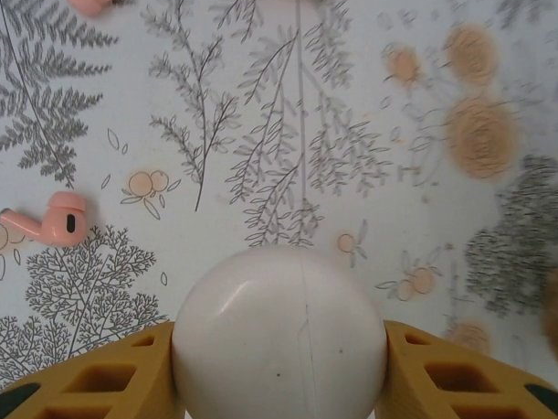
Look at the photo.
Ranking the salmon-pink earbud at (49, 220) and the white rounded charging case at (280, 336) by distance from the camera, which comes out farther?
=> the salmon-pink earbud
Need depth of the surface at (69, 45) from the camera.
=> 15.0 cm
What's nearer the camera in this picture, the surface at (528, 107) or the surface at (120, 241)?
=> the surface at (120, 241)
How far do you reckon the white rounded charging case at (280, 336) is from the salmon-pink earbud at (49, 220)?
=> 10.8 cm
